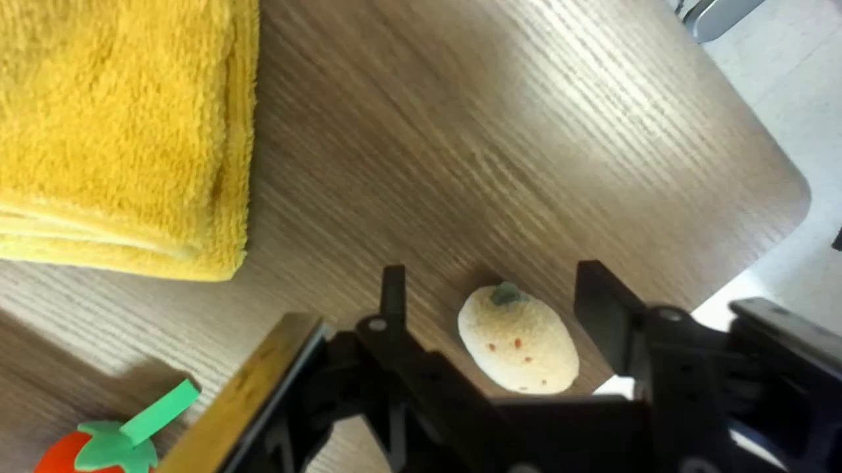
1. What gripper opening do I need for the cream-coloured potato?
3.9 centimeters
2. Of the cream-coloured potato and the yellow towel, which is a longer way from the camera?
the cream-coloured potato
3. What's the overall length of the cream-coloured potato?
5.7 centimeters
